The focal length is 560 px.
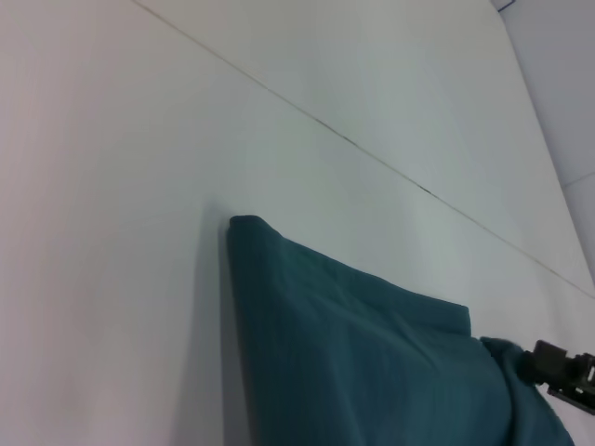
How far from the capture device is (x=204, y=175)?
11.77 inches

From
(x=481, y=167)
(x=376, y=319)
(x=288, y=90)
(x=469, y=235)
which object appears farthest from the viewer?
(x=481, y=167)

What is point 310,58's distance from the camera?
1.444ft

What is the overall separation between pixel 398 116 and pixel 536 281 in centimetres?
25.9

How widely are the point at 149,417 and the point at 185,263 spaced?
7.2cm

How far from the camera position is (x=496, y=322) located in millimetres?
505

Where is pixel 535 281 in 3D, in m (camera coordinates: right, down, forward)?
(0.268, 0.060, 0.628)

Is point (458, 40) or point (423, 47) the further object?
point (458, 40)

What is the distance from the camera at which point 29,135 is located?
0.23 meters

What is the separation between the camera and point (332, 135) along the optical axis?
419 millimetres

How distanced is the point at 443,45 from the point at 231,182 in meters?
0.51

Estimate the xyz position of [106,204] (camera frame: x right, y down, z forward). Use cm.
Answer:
(-8.0, -0.9, 24.7)

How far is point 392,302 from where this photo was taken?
14.07 inches

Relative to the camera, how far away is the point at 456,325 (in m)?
0.40

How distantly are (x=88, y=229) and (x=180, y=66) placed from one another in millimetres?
126

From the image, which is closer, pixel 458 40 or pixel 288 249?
pixel 288 249

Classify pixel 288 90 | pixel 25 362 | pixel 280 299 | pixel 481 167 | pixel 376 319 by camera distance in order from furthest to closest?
pixel 481 167
pixel 288 90
pixel 376 319
pixel 280 299
pixel 25 362

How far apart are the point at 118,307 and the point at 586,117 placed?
88.1 centimetres

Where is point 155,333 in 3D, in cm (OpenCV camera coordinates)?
(-5.7, 4.5, 23.9)

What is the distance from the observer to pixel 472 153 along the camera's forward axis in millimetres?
640

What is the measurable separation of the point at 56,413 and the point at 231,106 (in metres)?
0.20

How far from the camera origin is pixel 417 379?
0.30 m

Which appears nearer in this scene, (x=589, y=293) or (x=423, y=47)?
(x=423, y=47)
